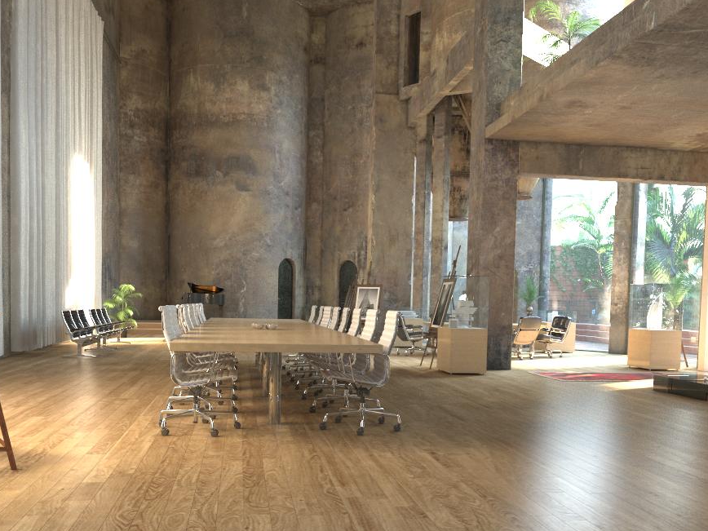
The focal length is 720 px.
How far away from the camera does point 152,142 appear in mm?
25501

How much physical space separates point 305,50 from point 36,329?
1652cm

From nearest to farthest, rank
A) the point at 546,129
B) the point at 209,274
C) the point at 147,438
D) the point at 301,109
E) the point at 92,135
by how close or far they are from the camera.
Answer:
the point at 147,438, the point at 546,129, the point at 92,135, the point at 209,274, the point at 301,109

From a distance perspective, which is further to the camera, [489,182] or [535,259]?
[535,259]

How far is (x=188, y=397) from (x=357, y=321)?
2052 mm

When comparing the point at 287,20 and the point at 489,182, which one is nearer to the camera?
the point at 489,182

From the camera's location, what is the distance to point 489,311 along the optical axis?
12088mm

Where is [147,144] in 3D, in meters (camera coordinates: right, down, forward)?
(-7.09, -4.09, 25.27)

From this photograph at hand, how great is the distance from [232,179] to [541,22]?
12543mm

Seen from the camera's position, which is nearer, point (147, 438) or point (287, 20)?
point (147, 438)

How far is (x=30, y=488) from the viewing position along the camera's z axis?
12.9 feet

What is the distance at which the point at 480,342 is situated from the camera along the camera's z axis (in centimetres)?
1108

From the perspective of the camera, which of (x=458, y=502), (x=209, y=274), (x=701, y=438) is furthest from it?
(x=209, y=274)

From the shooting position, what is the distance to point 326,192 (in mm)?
26974

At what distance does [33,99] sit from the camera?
44.8ft

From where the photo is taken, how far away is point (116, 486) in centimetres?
399

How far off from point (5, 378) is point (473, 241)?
759 centimetres

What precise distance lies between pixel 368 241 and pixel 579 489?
50.6ft

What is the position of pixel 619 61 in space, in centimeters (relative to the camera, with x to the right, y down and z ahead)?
(298, -227, 835)

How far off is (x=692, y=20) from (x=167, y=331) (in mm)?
5720

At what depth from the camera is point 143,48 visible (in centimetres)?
2532

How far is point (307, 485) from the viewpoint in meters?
4.10

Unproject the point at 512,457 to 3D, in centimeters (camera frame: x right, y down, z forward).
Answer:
(113, 137, 499)
